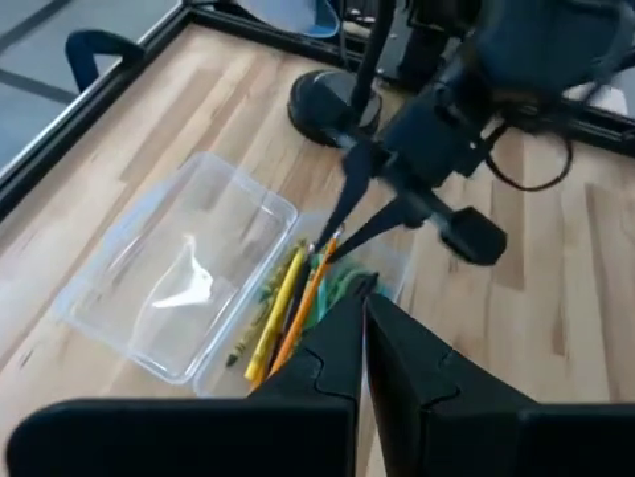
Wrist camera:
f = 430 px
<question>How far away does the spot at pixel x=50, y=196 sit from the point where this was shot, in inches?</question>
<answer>18.0 in</answer>
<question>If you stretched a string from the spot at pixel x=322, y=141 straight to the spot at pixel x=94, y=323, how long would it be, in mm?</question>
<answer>335 mm</answer>
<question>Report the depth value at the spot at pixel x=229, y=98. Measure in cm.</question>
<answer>58.6 cm</answer>
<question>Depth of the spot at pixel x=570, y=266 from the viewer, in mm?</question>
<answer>500 mm</answer>
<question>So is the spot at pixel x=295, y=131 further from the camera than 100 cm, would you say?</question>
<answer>no</answer>
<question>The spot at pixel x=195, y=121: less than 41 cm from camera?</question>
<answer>no</answer>
